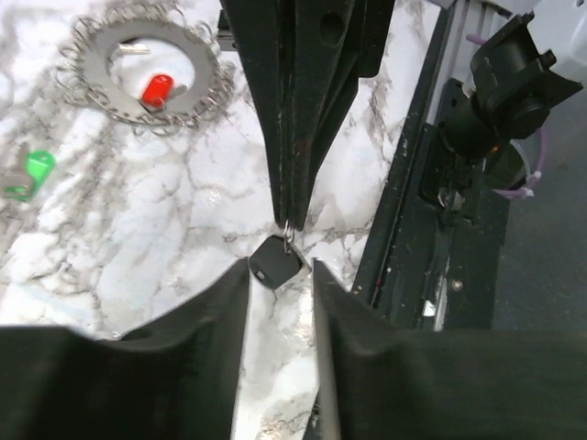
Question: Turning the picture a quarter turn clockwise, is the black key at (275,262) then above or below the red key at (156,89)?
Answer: below

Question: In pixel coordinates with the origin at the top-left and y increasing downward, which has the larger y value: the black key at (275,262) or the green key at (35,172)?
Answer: the black key

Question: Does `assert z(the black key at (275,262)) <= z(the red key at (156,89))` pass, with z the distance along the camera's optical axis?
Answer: yes

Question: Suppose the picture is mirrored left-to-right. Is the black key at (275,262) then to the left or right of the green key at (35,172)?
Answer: left

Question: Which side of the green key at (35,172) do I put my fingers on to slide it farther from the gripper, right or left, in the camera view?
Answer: right

